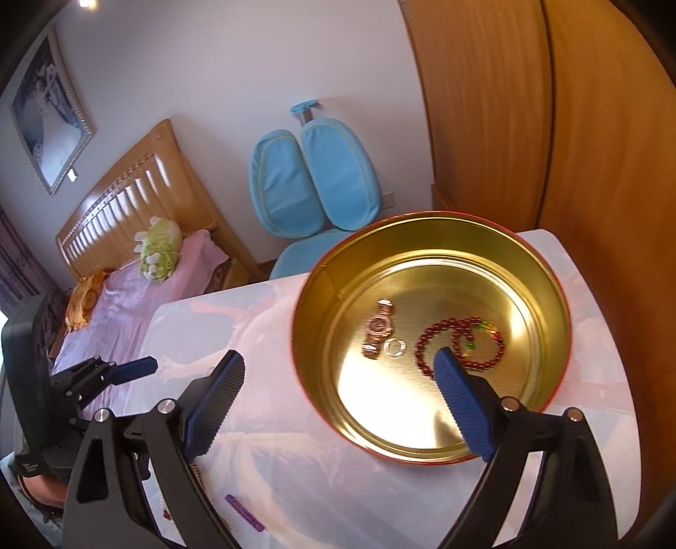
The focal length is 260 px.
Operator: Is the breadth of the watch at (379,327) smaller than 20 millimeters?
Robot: no
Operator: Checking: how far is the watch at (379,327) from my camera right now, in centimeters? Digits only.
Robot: 29.2
